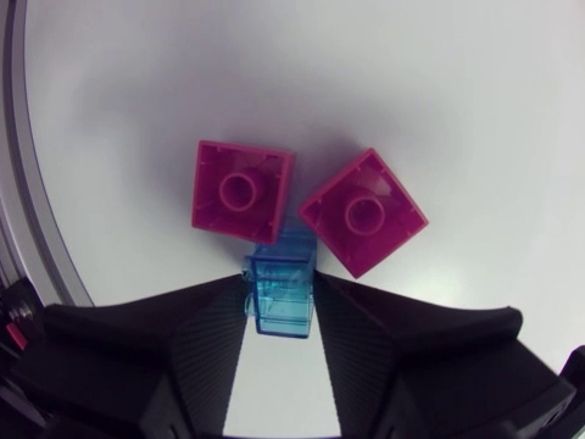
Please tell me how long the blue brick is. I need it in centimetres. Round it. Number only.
4
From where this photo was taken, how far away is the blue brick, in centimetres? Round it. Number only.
9
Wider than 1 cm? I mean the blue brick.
Yep.
